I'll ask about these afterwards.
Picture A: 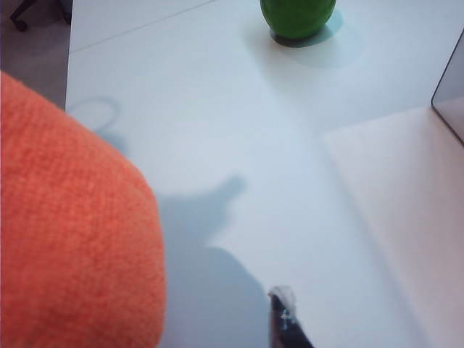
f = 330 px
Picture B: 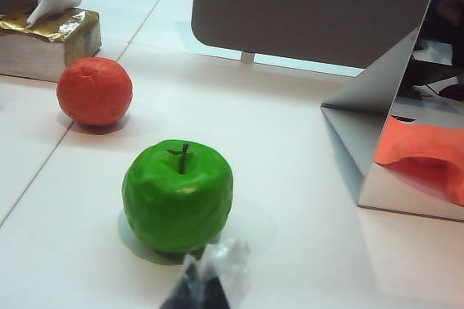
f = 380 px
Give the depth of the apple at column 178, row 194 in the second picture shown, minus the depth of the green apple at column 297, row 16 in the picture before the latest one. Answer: -89 millimetres
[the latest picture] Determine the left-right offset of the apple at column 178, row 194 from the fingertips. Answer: 30 millimetres to the left
